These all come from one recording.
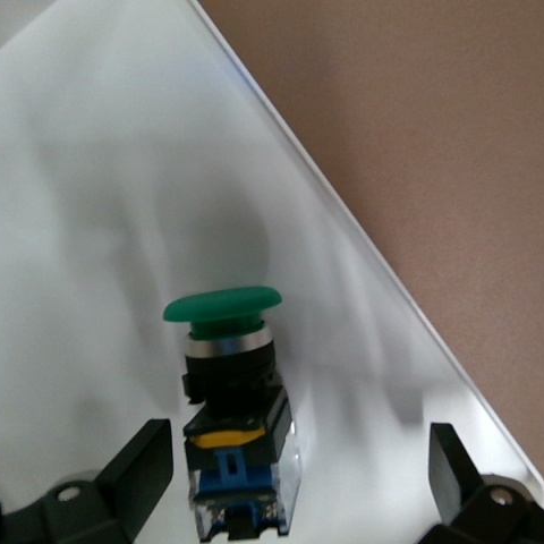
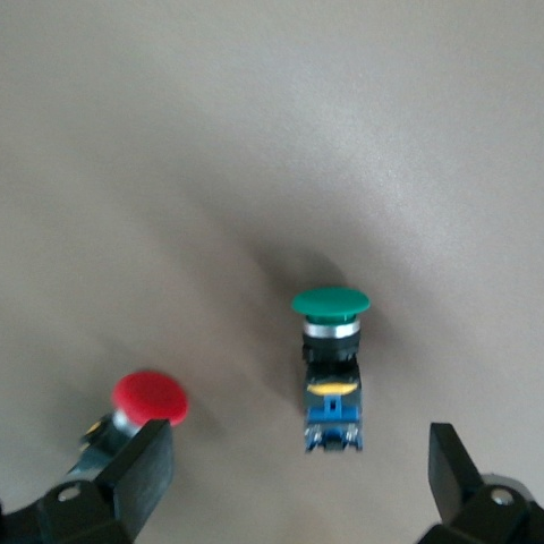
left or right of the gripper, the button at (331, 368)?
right
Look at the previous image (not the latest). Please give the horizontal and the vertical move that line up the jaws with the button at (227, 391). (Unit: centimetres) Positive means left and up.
(2.3, 2.6)
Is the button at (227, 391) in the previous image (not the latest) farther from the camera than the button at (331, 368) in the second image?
no
